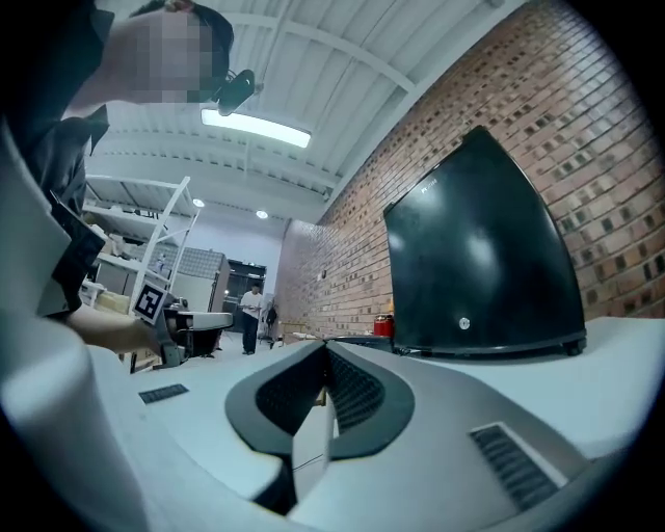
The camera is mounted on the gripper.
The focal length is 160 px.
[request] hey which is further back, pixel (365,321) or pixel (303,162)
[reply] Pixel (303,162)
[request] hey which is further back, pixel (314,257) or pixel (239,287)
[reply] Pixel (239,287)
[request] hey which is further back, pixel (298,251) or pixel (266,167)
[reply] Pixel (298,251)
